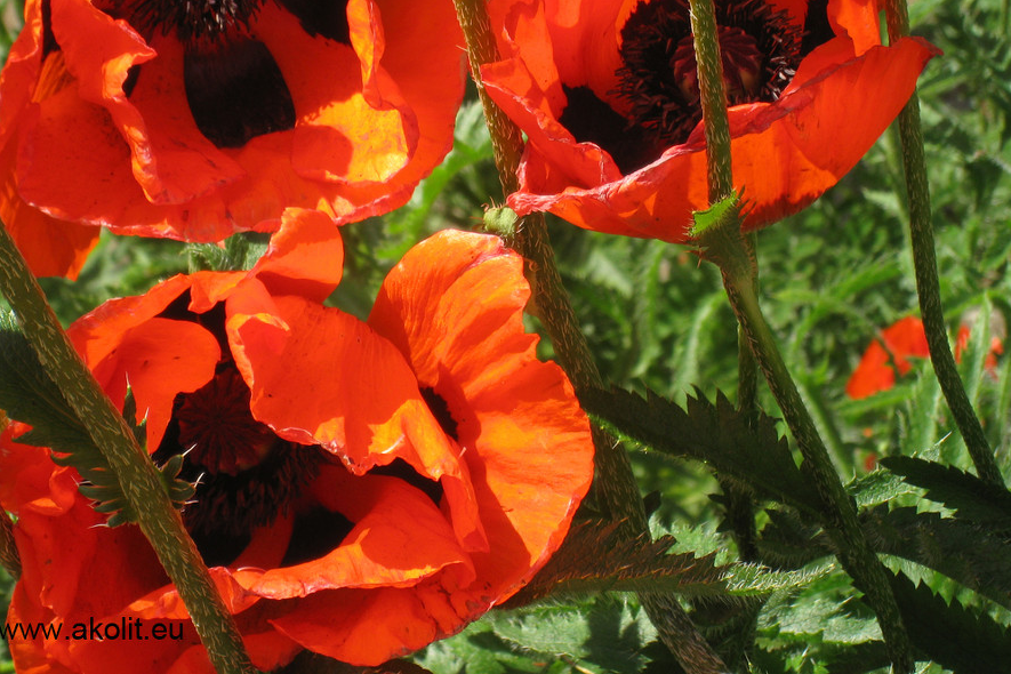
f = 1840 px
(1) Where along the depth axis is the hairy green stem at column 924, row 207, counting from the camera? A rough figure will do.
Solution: about 43 centimetres
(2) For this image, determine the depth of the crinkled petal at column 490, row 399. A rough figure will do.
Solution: about 42 centimetres
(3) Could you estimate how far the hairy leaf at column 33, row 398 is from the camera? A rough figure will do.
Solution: about 38 centimetres
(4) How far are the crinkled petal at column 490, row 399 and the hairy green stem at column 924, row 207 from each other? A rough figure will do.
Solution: about 11 centimetres
